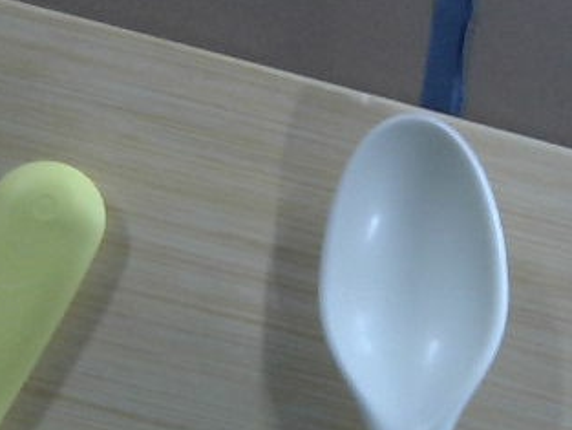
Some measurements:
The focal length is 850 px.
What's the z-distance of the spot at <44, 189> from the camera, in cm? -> 18.1
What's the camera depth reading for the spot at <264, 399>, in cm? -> 18.4
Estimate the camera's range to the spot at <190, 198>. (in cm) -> 18.6
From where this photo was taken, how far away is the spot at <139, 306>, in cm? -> 18.5
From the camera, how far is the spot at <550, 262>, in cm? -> 18.4
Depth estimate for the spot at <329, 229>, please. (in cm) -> 17.3
